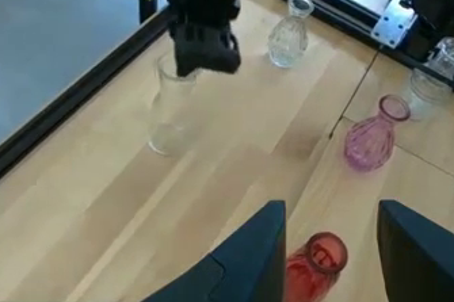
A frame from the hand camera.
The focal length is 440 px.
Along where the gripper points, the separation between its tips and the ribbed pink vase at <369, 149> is 15.8in.
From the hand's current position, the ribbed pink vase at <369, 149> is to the right.
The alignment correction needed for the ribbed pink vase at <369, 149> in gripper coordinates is 3.3in to the right and 5.4in down.
